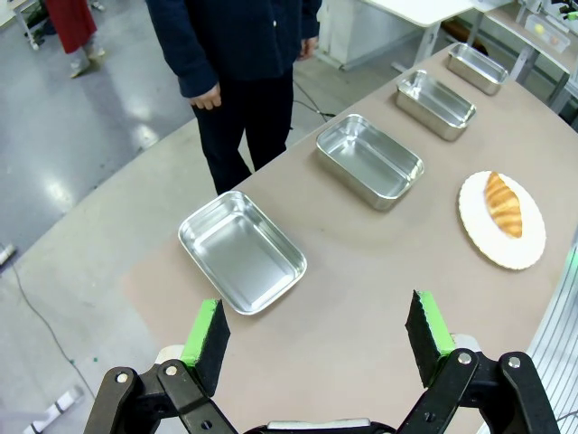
camera range to the bread at (503, 204): 57 centimeters.
point-to-point distance the point at (328, 391)–the bread at (503, 204): 49 centimeters.
distance the point at (346, 206) to the point at (161, 385): 52 centimeters.
the point at (384, 89) depth: 76 centimeters.
viewer distance to the point at (412, 177): 59 centimeters.
